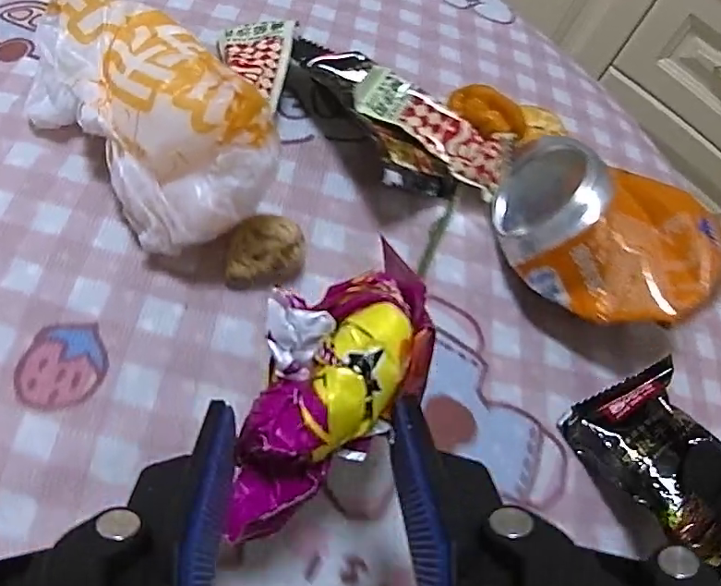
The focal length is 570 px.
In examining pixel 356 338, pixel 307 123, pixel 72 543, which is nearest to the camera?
pixel 72 543

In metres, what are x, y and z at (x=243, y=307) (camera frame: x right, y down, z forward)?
(-0.038, 0.005, 0.181)

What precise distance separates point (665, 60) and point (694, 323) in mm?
643

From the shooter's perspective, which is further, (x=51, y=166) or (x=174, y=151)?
(x=51, y=166)

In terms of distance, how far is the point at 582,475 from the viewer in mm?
189

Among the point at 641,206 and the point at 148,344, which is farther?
the point at 641,206

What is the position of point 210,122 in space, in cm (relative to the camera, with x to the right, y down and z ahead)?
(-4.1, -4.7, 14.7)

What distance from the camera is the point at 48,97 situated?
0.615 ft

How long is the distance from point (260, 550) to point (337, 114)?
175 mm

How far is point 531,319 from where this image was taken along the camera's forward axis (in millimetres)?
216

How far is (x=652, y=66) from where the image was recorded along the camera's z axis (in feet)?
2.368

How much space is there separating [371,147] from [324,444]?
0.156 meters

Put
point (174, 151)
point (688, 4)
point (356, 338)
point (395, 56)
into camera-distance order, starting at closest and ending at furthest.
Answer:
point (356, 338), point (174, 151), point (395, 56), point (688, 4)

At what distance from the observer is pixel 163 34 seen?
17.7 cm

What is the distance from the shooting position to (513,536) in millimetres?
74

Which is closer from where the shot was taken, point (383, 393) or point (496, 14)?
point (383, 393)

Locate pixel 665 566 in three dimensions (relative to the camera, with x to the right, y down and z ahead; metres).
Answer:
(0.044, 0.039, 0.066)

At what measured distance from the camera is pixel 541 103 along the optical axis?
0.296m

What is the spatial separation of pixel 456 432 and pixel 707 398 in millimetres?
139

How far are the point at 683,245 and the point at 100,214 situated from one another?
8.53 inches

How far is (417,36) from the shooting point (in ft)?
0.956

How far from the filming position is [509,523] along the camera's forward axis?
7.7 cm

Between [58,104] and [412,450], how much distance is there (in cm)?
18.0
